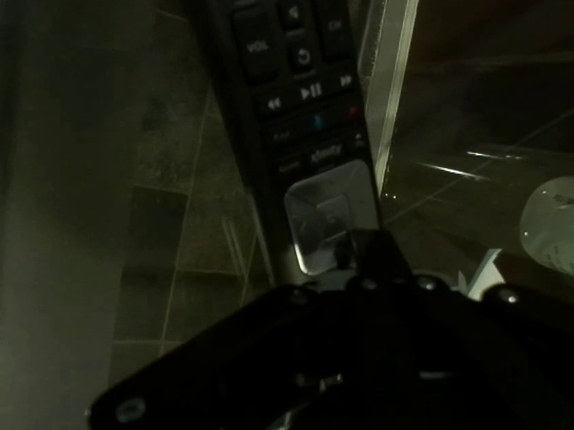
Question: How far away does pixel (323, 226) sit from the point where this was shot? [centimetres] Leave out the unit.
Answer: 16.7

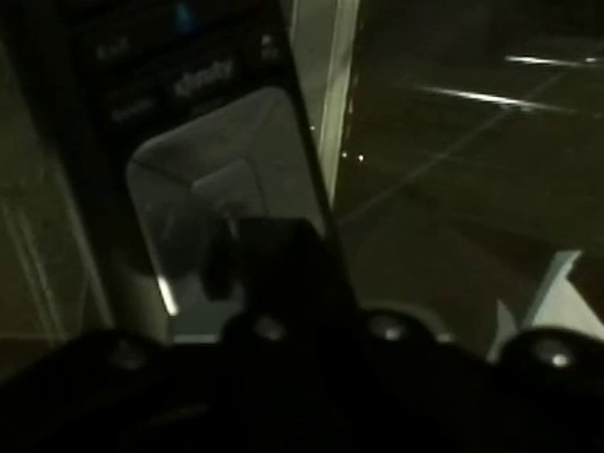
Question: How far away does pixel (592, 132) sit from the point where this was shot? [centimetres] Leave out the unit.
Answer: 29.6

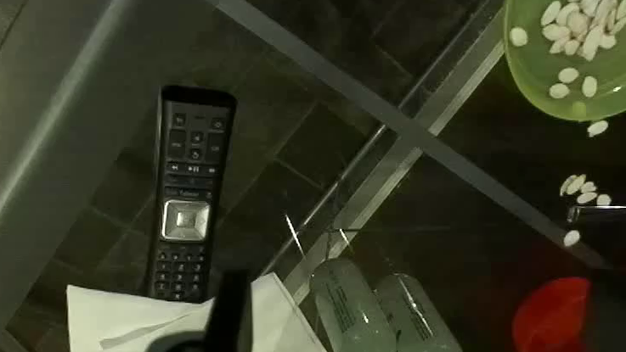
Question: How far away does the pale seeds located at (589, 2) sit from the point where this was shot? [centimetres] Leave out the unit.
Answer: 48.3

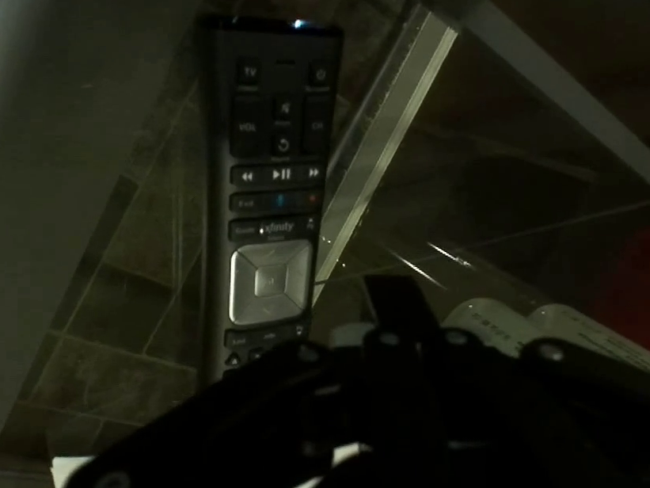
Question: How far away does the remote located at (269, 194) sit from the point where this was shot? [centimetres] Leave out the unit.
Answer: 20.7

